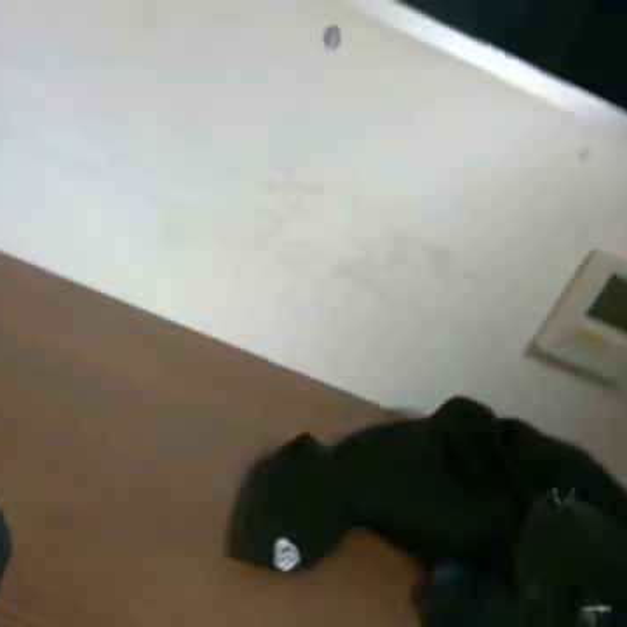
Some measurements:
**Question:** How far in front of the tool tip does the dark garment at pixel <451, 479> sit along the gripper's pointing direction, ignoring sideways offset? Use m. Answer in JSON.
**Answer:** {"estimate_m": 0.293}

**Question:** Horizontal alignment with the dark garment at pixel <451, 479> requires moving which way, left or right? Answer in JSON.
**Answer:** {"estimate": "right"}

